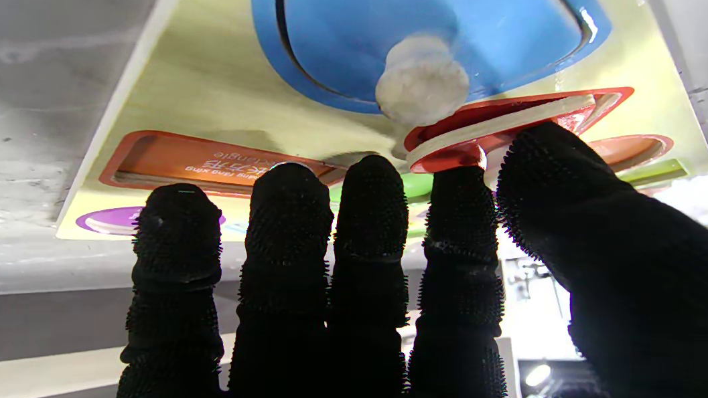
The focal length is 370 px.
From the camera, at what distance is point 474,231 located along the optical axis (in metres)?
0.104

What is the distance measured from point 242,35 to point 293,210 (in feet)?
0.141

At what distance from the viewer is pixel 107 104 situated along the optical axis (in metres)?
0.067

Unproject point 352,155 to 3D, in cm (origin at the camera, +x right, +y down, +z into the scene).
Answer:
(0.0, -1.2, 10.0)

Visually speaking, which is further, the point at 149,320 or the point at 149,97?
the point at 149,320

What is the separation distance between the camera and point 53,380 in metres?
0.359

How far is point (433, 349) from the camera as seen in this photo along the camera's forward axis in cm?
10.4

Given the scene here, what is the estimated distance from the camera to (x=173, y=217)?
0.297 feet

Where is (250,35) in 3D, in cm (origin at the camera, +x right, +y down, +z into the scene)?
(-1.4, -2.2, 5.0)

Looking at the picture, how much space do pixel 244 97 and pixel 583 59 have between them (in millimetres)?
61

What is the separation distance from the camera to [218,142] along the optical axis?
0.081 meters

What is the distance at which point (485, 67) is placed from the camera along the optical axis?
6.4 cm

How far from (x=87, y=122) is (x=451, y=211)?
3.55 inches

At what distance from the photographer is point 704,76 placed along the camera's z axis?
3.47 inches

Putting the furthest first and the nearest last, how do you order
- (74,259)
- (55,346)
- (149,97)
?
1. (55,346)
2. (74,259)
3. (149,97)

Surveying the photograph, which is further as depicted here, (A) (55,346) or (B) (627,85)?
(A) (55,346)
